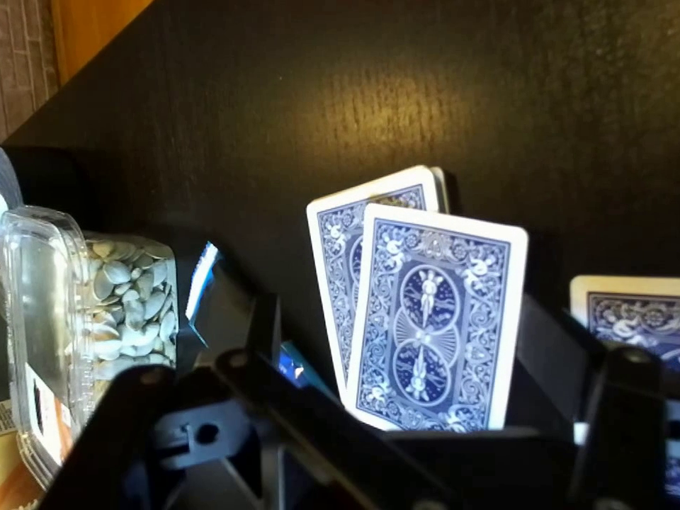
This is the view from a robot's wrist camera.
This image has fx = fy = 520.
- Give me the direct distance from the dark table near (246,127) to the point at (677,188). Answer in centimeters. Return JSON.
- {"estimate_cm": 18.8}
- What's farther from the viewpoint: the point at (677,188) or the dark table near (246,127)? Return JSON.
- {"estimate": "dark table near (246,127)"}
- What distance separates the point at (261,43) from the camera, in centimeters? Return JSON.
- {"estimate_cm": 24.9}
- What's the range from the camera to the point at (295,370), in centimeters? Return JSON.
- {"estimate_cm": 23.9}
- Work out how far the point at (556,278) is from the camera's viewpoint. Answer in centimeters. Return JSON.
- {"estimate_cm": 16.5}
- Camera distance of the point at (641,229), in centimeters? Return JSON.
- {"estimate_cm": 14.8}
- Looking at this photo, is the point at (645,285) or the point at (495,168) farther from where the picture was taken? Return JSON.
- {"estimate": "point at (495,168)"}
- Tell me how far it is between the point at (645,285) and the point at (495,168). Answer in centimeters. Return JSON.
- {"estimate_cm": 5.6}
